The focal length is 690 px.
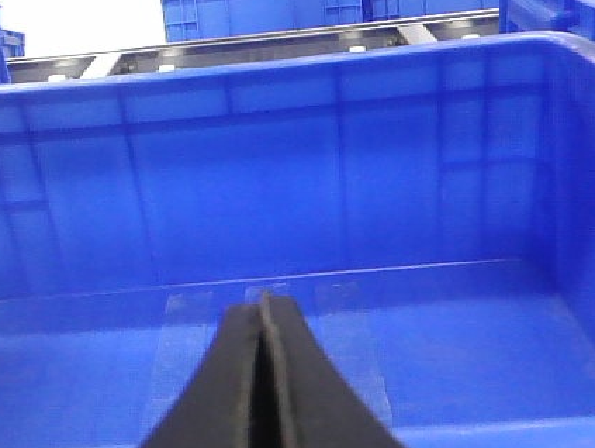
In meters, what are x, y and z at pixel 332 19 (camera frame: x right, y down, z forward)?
(0.077, -0.444, 1.483)

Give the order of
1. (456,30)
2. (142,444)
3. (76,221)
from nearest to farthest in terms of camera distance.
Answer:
(142,444), (76,221), (456,30)

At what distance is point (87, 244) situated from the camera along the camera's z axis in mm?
485

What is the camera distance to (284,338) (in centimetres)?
9.9

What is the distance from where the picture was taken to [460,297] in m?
0.476

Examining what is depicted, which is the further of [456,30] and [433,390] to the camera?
[456,30]

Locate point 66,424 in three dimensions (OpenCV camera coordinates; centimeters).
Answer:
(-13.2, 11.4, 40.1)

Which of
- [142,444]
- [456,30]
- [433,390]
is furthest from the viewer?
[456,30]

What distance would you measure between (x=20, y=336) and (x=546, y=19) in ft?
1.564

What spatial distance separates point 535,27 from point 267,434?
23.38 inches

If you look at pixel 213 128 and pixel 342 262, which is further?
pixel 342 262

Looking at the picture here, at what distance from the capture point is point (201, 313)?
0.480 m

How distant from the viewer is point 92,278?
1.638 feet

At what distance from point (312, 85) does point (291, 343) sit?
35.3 cm

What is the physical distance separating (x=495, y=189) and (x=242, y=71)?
190mm

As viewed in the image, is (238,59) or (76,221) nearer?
(76,221)

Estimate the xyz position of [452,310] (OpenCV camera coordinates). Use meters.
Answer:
(0.100, 0.055, 0.465)

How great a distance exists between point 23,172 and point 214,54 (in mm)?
695

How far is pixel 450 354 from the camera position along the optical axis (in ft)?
1.415

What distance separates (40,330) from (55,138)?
0.437 ft

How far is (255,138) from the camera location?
45.2cm

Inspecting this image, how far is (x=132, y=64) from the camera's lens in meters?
1.097

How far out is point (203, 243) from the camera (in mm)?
489
